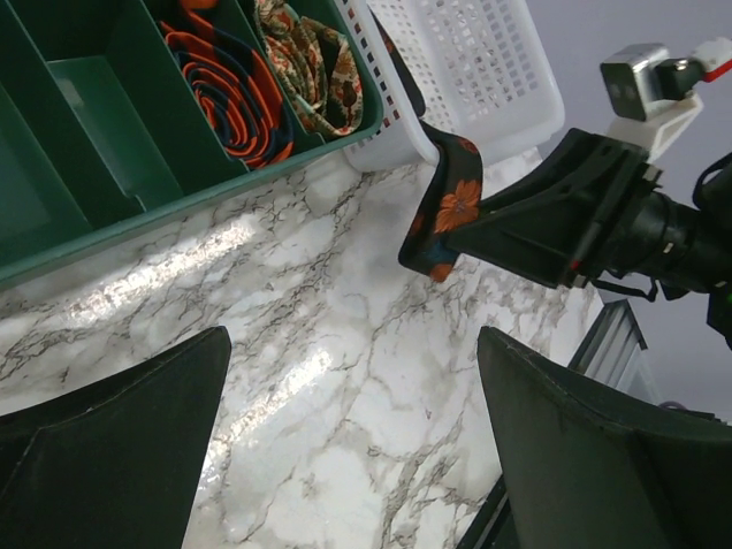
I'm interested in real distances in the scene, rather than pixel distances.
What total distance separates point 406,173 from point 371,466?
27.1 centimetres

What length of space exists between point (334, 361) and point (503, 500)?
0.241m

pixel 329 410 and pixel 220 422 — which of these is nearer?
pixel 220 422

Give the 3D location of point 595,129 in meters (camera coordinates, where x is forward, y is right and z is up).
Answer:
(0.633, 0.325, 0.205)

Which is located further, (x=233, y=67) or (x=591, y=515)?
(x=233, y=67)

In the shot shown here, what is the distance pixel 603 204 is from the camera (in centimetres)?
27.3

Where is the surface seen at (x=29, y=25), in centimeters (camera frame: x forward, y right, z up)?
(22.1, -16.5, 12.1)

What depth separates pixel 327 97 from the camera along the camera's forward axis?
0.321m

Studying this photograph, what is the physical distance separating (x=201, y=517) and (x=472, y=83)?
48.0cm

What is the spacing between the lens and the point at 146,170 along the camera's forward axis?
0.278 meters

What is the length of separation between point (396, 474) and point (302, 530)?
0.091m

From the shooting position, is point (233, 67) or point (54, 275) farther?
point (233, 67)

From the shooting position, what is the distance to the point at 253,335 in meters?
0.305

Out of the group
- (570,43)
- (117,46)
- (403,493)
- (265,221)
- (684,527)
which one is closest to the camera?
(684,527)

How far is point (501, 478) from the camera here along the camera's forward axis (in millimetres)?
441

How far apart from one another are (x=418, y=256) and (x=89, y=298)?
0.648ft

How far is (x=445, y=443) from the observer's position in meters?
0.401

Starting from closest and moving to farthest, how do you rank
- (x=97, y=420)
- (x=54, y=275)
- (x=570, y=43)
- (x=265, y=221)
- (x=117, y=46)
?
(x=97, y=420) < (x=54, y=275) < (x=117, y=46) < (x=265, y=221) < (x=570, y=43)

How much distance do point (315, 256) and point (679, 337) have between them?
64.2cm

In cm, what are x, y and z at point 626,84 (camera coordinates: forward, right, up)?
(27.9, 16.3, 11.8)

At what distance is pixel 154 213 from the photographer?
0.196 meters

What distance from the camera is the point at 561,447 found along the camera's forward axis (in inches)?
3.34

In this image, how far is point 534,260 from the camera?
303mm
